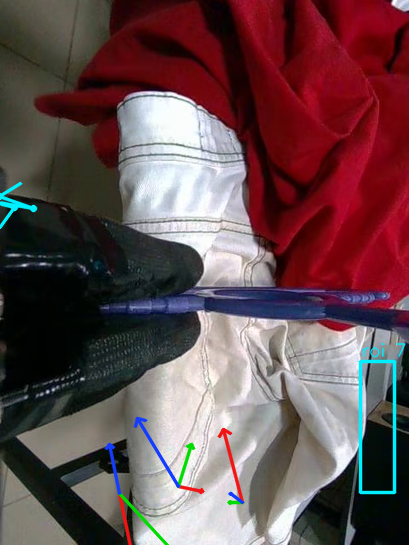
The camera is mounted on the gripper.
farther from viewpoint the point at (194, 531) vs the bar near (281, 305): the point at (194, 531)
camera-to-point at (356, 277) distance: 10.7 inches
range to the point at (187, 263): 3.3 inches
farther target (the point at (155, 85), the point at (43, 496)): the point at (43, 496)
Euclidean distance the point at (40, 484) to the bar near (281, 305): 20.2 inches
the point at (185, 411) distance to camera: 9.2 inches
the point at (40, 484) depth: 17.4 inches
